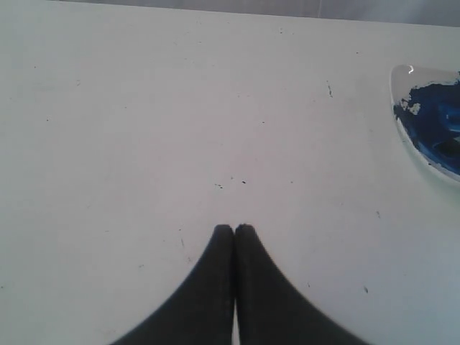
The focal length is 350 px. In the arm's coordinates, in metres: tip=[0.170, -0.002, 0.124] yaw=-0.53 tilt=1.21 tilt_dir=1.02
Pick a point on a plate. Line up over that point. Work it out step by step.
Plate: pixel (424, 75)
Where the gripper would land: below the image
Offset right in the image ~ 0.252 m
Offset up in the image ~ 0.340 m
Image right, in the arm's axes = (cos(yaw), sin(yaw)) = (cos(-0.53), sin(-0.53)) = (0.863, -0.506)
Image up, in the arm's axes = (-sin(yaw), cos(yaw)) = (0.506, 0.863)
Move = offset right * image right + offset up * image up = 0.252 * (0.863, -0.506) + 0.340 * (0.506, 0.863) = (0.390, 0.166) m
Goal = tip + move = (0.170, -0.002) + (0.390, 0.166) = (0.560, 0.164) m
Distance to move = sqrt(0.390**2 + 0.166**2) = 0.424 m
Already lined up (within 0.02 m)? 0.424 >= 0.02, so no
